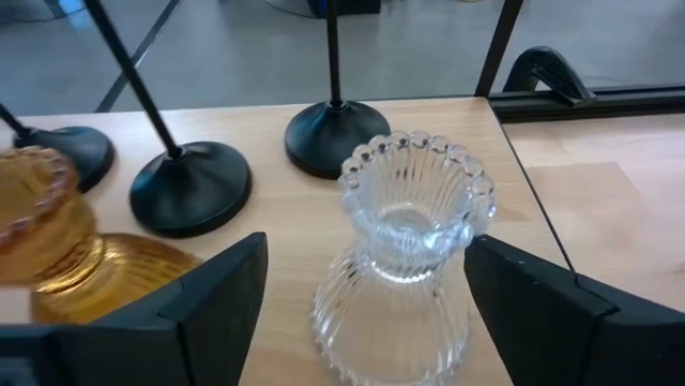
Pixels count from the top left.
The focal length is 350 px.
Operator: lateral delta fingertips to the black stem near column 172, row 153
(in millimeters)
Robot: My estimate is 101 mm to the left.
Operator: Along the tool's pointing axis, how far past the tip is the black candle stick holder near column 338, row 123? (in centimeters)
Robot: Estimated 13.2 cm.
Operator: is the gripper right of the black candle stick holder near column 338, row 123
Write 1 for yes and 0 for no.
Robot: 1
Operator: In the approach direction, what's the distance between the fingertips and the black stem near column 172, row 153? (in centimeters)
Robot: Roughly 8.8 cm.
